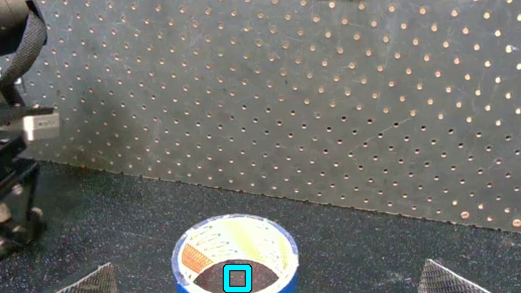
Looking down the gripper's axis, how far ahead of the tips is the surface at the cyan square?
13.1 cm.
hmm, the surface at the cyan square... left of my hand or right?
Left.
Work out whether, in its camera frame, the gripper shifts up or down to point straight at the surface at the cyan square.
Down.
